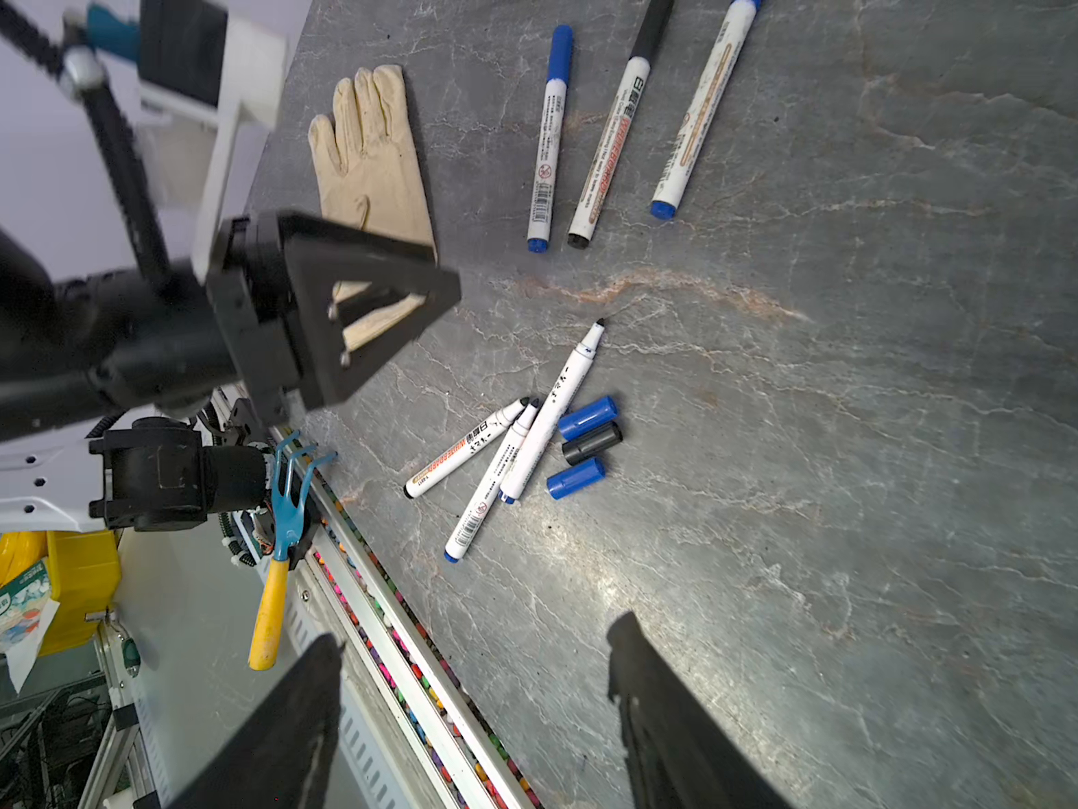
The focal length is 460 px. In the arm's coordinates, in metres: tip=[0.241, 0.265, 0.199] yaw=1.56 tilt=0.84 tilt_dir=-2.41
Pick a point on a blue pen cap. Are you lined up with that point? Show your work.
Blue pen cap: at (587, 418)
Going straight down, the gripper lands at: (688, 533)
Offset right in the image ≈ -0.050 m
Offset up in the image ≈ 0.058 m
Image right, in the arm's axes = (cos(yaw), sin(yaw)) = (cos(1.56), sin(1.56)) = (0.011, 1.000)
Image up, in the arm's axes = (-sin(yaw), cos(yaw)) = (-1.000, 0.011)
Move = offset right × image right + offset up × image up = -0.050 × (0.011, 1.000) + 0.058 × (-1.000, 0.011) = (-0.059, -0.049) m
Goal = tip + move = (0.241, 0.265) + (-0.059, -0.049) = (0.182, 0.216) m
Distance to move = √((-0.059)² + (-0.049)²) = 0.077 m
Lined up (within 0.02 m)? 0.077 ≥ 0.02, so no
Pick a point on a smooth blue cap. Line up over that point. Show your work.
Smooth blue cap: at (559, 58)
Going straight down, the gripper lands at: (688, 533)
Offset right in the image ≈ -0.061 m
Offset up in the image ≈ 0.278 m
Image right, in the arm's axes = (cos(yaw), sin(yaw)) = (cos(1.56), sin(1.56)) = (0.011, 1.000)
Image up, in the arm's axes = (-sin(yaw), cos(yaw)) = (-1.000, 0.011)
Move = offset right × image right + offset up × image up = -0.061 × (0.011, 1.000) + 0.278 × (-1.000, 0.011) = (-0.279, -0.058) m
Goal = tip + move = (0.241, 0.265) + (-0.279, -0.058) = (-0.038, 0.207) m
Distance to move = √((-0.279)² + (-0.058)²) = 0.285 m
Lined up already (within 0.02 m)? 0.285 ≥ 0.02, so no
